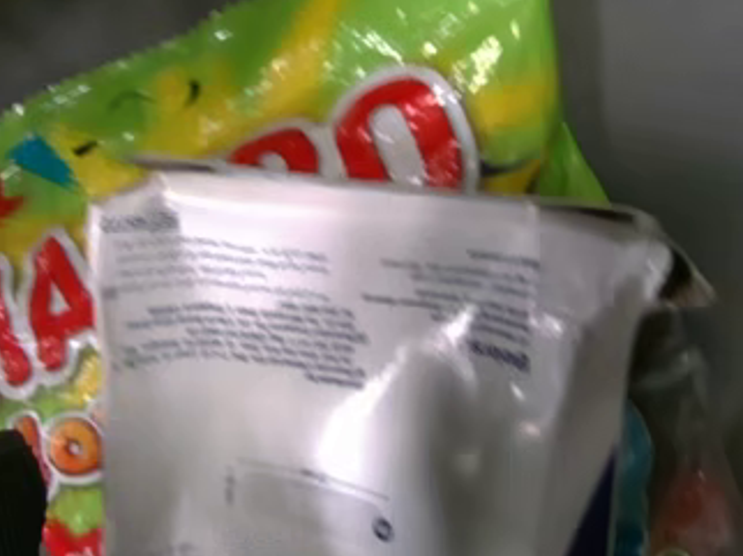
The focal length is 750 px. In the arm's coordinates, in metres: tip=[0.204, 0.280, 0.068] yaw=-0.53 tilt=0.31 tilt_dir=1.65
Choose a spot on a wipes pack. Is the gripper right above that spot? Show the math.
Wipes pack: at (370, 335)
Where the gripper would land: (430, 451)
Error right in the image ≈ -0.009 m
Error up in the image ≈ 0.016 m
Image right, in the arm's axes = (cos(yaw), sin(yaw)) = (cos(-0.53), sin(-0.53)) = (0.863, -0.506)
Image up, in the arm's axes = (-sin(yaw), cos(yaw)) = (0.506, 0.863)
Move = error right * image right + error up * image up = -0.009 * (0.863, -0.506) + 0.016 * (0.506, 0.863) = (0.000, 0.018) m
Goal = tip + move = (0.204, 0.280) + (0.000, 0.018) = (0.204, 0.298) m
Distance to move = sqrt(0.000^2 + 0.018^2) = 0.018 m
Lined up (within 0.02 m)? 0.018 < 0.02, so yes
